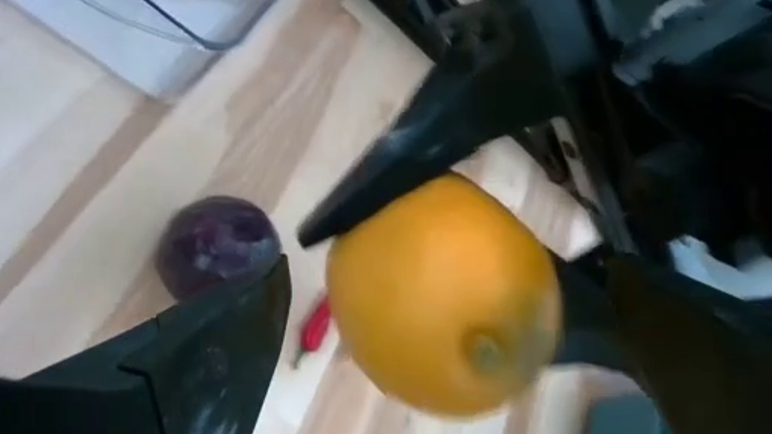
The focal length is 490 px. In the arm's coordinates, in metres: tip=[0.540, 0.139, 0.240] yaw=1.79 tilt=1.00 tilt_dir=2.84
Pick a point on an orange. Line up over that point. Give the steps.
Orange: at (442, 294)
Spot straight below the gripper: (453, 276)
Offset right in the picture ≈ -0.005 m
Offset up in the picture ≈ -0.005 m
Picture right, in the arm's axes = (cos(yaw), sin(yaw)) = (cos(1.79), sin(1.79)) = (-0.217, 0.976)
Picture up, in the arm's axes = (-sin(yaw), cos(yaw)) = (-0.976, -0.217)
Move = offset right × picture right + offset up × picture up = -0.005 × (-0.217, 0.976) + (-0.005) × (-0.976, -0.217) = (0.006, -0.004) m
Goal = tip + move = (0.540, 0.139) + (0.006, -0.004) = (0.546, 0.135) m
Length of the move = √(0.006² + (-0.004)²) = 0.007 m
Already lined up (within 0.02 m)? 0.007 < 0.02, so yes
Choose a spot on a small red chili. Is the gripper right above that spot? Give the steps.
Small red chili: at (314, 325)
Spot straight below the gripper: (453, 276)
Offset right in the picture ≈ 0.082 m (measured parallel to the ground, though from here the point appears left of the landing spot)
Offset up in the picture ≈ 0.034 m (measured parallel to the ground, though from here the point appears below the landing spot)
Picture right, in the arm's axes = (cos(yaw), sin(yaw)) = (cos(1.79), sin(1.79)) = (-0.217, 0.976)
Picture up, in the arm's axes = (-sin(yaw), cos(yaw)) = (-0.976, -0.217)
Move = offset right × picture right + offset up × picture up = 0.082 × (-0.217, 0.976) + 0.034 × (-0.976, -0.217) = (-0.051, 0.073) m
Goal = tip + move = (0.540, 0.139) + (-0.051, 0.073) = (0.489, 0.212) m
Length of the move = √((-0.051)² + 0.073²) = 0.089 m
Lined up (within 0.02 m)? 0.089 ≥ 0.02, so no
